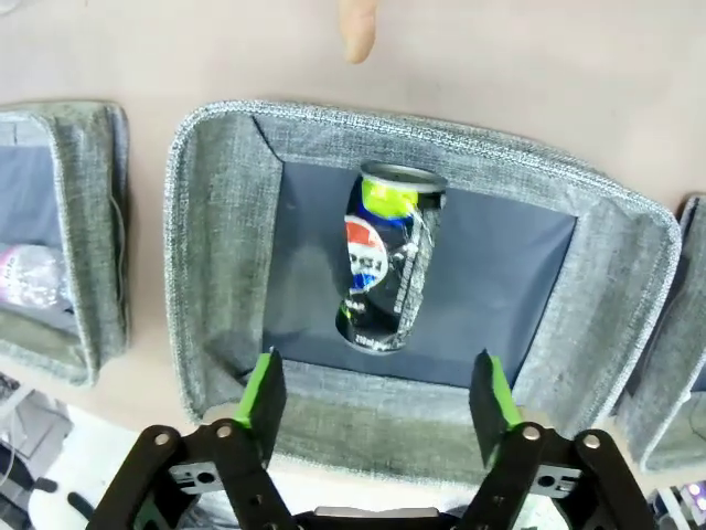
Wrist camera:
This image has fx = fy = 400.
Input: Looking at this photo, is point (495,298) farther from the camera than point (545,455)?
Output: Yes.
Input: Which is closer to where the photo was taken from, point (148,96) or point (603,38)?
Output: Point (603,38).
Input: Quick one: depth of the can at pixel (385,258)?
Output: 221 mm.
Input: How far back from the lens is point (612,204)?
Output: 229 mm.
